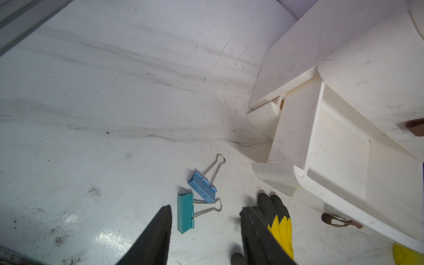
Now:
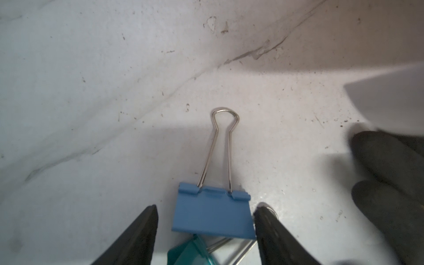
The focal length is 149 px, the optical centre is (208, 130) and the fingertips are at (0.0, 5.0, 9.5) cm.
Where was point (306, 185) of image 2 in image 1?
[236, 201]
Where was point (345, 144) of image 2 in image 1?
[255, 195]
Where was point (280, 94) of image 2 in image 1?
[241, 162]
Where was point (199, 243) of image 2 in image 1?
[192, 196]
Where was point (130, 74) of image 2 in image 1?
[199, 125]
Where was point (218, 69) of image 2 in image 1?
[226, 141]
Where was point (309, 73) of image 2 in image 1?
[253, 161]
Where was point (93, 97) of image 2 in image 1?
[184, 124]
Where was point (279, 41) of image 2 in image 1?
[248, 145]
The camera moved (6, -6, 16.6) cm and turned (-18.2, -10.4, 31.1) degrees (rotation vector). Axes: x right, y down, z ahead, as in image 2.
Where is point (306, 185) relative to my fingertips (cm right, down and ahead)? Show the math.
Match in image 1: (236, 201)
Lens distortion: small
Corrected for the turn = (236, 201) rotated by (18.2, 10.4, -31.1) degrees = (282, 123)
Parallax in y = 123 - 185 = -62 px
Pixels from centre = 123 - 130 = -7 px
Depth = (focal length · move down - pixels from centre · move ahead) / parallax = (149 · (-6) - (-7) · 16.6) / (-62) = (-894 - (-116.2)) / (-62) = -777.8 / (-62) = 12.5 cm
Right of the camera ≈ 8.2 cm
Down from the camera ≈ 4.3 cm
Offset = (right, down, depth) - fingertips = (8.2, 4.3, 12.5) - (0.0, 5.0, 9.5) = (8.2, -0.7, 3.0) cm
Would closing now pinch that exact spot? no
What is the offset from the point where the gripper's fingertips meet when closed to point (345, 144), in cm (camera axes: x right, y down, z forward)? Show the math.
Match in image 1: (255, 195)
Lens distortion: small
Corrected for the turn = (255, 195) rotated by (18.2, 10.4, -31.1) degrees = (298, 108)
Parallax in x = 298 - 345 = -47 px
Pixels from centre = 298 - 208 = 90 px
Depth = (focal length · move right - pixels from centre · move ahead) / parallax = (149 · 6 - 90 · 16.6) / (-47) = (894 - 1494) / (-47) = -600 / (-47) = 12.8 cm
Right of the camera = (x - centre x) · depth / focal length = (345 - 208) · 12.8 / 149 = 11.8 cm
Down from the camera = (y - centre y) · depth / focal length = (144 - 130) · 12.8 / 149 = 1.2 cm
Offset = (right, down, depth) - fingertips = (11.8, 1.2, 12.8) - (0.0, 5.0, 9.5) = (11.8, -3.8, 3.3) cm
Would closing now pinch that exact spot? no
